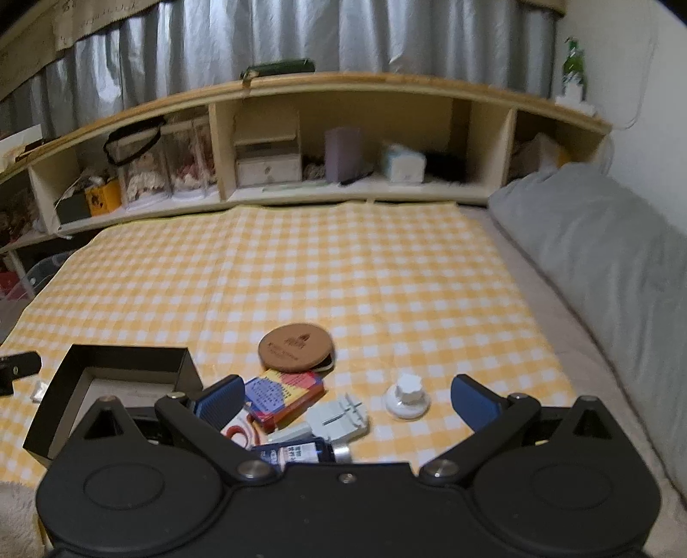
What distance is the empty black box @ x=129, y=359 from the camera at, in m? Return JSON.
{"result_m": 0.331}
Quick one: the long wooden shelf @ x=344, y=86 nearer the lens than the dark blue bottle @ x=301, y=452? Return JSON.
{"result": false}
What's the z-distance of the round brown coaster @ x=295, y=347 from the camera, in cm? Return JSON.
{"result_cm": 39.7}
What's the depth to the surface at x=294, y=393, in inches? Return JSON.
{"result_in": 13.5}
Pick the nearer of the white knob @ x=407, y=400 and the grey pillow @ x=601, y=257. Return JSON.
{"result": "white knob"}
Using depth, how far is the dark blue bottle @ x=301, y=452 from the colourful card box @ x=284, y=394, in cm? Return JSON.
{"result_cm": 9.3}
